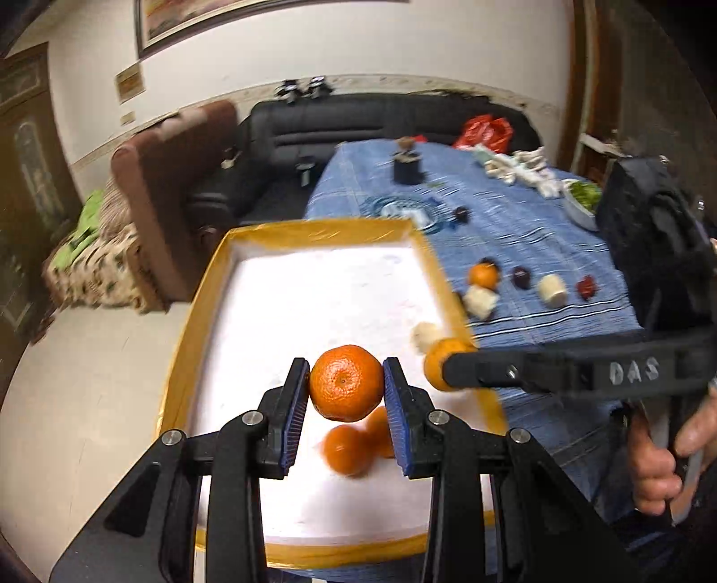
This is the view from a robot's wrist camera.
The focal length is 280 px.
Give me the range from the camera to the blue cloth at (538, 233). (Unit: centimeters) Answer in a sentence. Seen from the camera, the blue cloth at (538, 233) lies at a depth of 37.0 cm.
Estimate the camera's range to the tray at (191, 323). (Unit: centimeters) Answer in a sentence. From the lens, the tray at (191, 323) is about 22.0 cm away.
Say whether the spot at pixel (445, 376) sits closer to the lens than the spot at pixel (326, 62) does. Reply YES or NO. YES
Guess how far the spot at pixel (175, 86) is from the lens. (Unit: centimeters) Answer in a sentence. The camera sees the spot at pixel (175, 86) at a depth of 126.1 cm.
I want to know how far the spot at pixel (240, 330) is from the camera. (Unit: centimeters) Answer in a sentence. From where the picture was taken, the spot at pixel (240, 330) is about 24.9 cm away.
